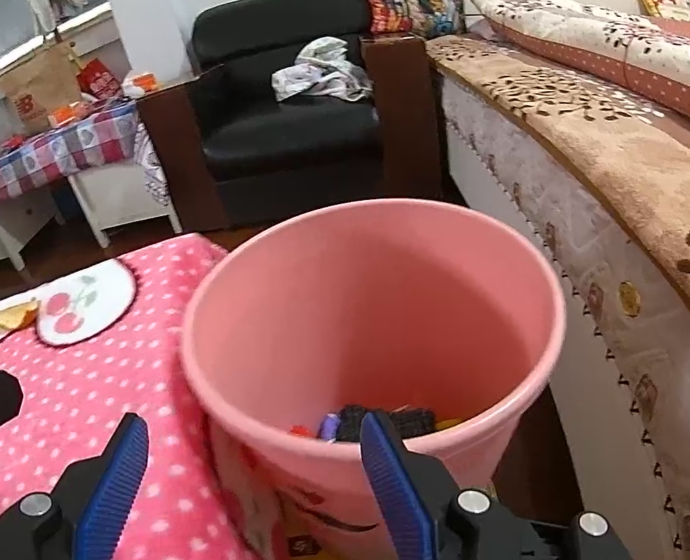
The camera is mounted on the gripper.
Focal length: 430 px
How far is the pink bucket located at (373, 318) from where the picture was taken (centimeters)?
37.0 cm, roughly.

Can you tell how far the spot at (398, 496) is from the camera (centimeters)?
Estimated at 8.5 cm.

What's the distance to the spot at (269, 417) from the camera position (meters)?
Depth: 0.312 m.

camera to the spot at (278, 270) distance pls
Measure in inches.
The camera is 12.6 in from the spot at (278, 270).

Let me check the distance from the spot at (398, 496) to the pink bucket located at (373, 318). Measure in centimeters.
It comes to 28.6 cm.

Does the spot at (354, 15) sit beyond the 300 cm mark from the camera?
no

